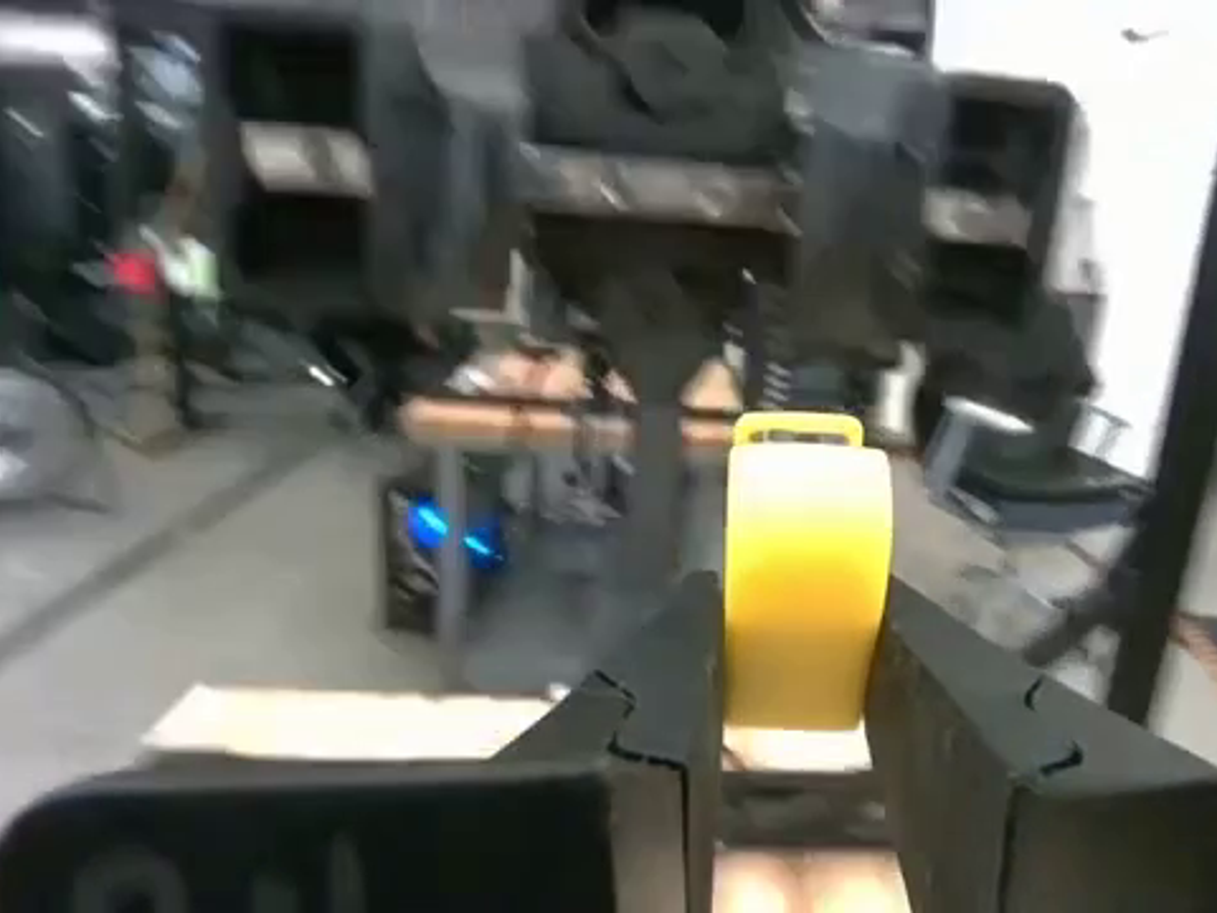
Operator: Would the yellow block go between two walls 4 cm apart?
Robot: yes
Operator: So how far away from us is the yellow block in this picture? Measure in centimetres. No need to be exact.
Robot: approx. 8 cm
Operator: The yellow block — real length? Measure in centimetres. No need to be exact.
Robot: approx. 4 cm
